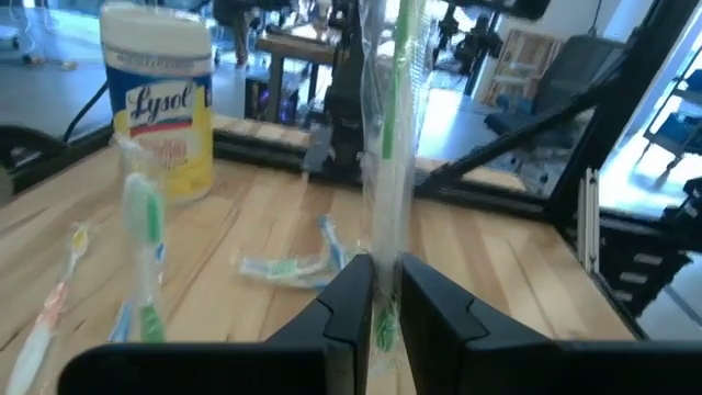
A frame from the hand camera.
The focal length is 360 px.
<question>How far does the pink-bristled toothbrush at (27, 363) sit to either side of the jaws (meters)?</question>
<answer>0.245 m left.</answer>
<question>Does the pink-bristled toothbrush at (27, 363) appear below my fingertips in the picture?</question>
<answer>Yes.</answer>
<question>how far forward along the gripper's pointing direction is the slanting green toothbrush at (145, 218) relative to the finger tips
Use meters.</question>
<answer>0.041 m.</answer>
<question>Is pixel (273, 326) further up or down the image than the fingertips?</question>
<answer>Down.</answer>
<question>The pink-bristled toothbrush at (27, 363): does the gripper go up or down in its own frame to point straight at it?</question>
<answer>Down.</answer>
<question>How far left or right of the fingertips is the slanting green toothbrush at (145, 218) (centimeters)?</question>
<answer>9.8 cm left.</answer>
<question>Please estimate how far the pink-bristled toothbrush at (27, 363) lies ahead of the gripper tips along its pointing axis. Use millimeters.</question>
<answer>101 mm.</answer>
